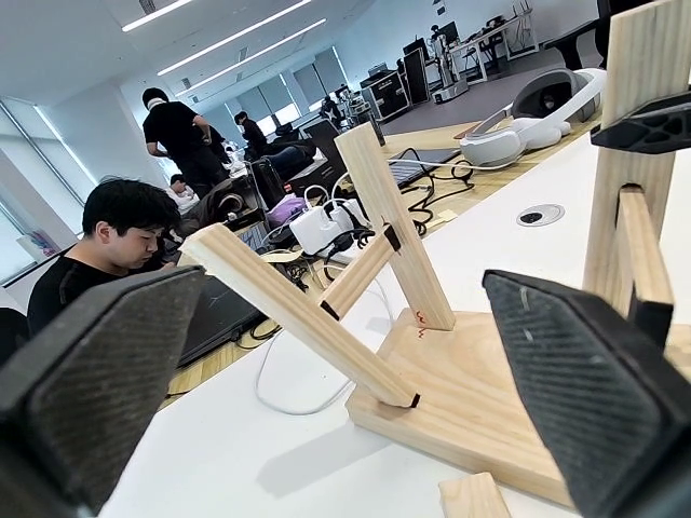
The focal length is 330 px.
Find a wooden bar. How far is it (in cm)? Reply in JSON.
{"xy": [214, 247], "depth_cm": 17.0}
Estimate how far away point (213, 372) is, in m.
0.55
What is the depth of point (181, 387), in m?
0.55
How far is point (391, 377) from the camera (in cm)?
26.0
